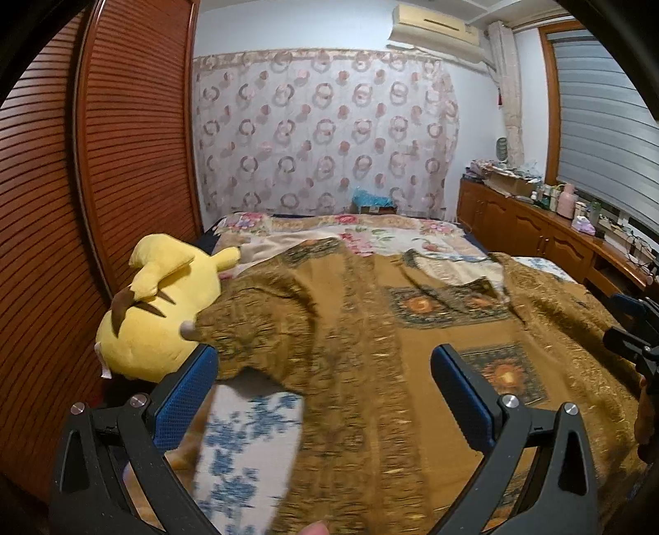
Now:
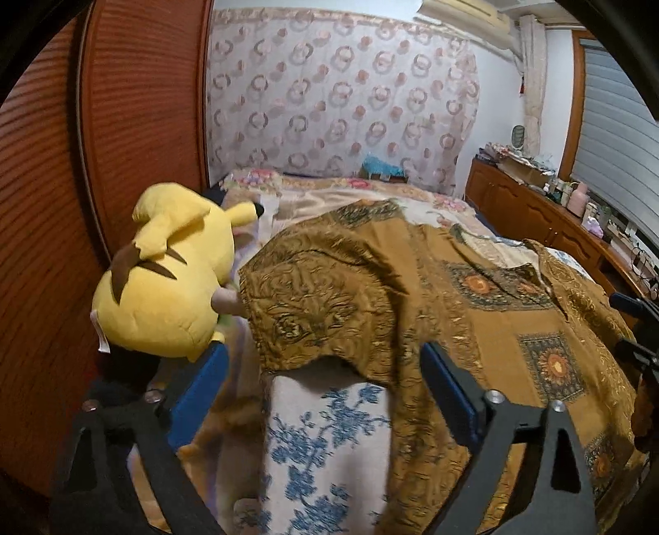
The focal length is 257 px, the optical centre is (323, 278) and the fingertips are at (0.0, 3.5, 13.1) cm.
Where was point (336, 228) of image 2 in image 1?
[280, 268]
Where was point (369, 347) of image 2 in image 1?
[286, 362]
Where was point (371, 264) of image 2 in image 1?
[298, 296]
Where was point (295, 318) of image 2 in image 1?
[230, 340]
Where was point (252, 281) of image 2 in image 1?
[203, 314]
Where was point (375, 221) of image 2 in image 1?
[313, 258]
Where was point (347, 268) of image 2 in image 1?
[278, 301]
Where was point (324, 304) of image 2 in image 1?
[252, 329]
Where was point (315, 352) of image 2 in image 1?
[239, 365]
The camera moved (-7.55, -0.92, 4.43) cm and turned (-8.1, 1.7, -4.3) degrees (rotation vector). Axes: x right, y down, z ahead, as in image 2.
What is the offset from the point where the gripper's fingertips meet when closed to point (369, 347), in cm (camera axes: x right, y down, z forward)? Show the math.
Same point in image 1: (286, 362)
Lens distortion: small
Corrected for the turn = (286, 362) rotated by (8.1, -1.7, 4.3) degrees = (275, 320)
Shift in x = 275 - 369 = -94 px
Pixels from centre = 275 - 323 = -48 px
Depth = (focal length × move right - pixels from centre × move ahead) / shift = (257 × (-7.55) - (-48) × 4.43) / (-94) = (-1940.35 - (-212.64)) / (-94) = -1727.71 / (-94) = 18.4 cm
Right of the camera ≈ 3.4 cm
Down from the camera ≈ 5.1 cm
Offset = (right, down, depth) - fingertips = (3.4, 5.1, 18.4) - (0.0, 3.5, 13.1) = (3.4, 1.6, 5.3) cm
Between the fingers? no
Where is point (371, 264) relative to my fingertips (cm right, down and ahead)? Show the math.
Same point in image 1: (298, 296)
Lens distortion: small
Corrected for the turn = (298, 296) rotated by (8.1, -1.7, 4.3) degrees = (290, 257)
Shift in x = 290 - 371 = -81 px
Pixels from centre = 290 - 323 = -33 px
Depth = (focal length × move right - pixels from centre × move ahead) / shift = (257 × (-7.55) - (-33) × 4.43) / (-81) = (-1940.35 - (-146.19)) / (-81) = -1794.16 / (-81) = 22.2 cm
Right of the camera = (x - centre x) × depth / focal length = (371 - 323) × 22.2 / 257 = 4.1 cm
Down from the camera = (y - centre y) × depth / focal length = (264 - 278) × 22.2 / 257 = -1.2 cm
Offset = (right, down, depth) - fingertips = (4.1, -1.2, 22.2) - (0.0, 3.5, 13.1) = (4.1, -4.7, 9.1) cm
Between the fingers? no
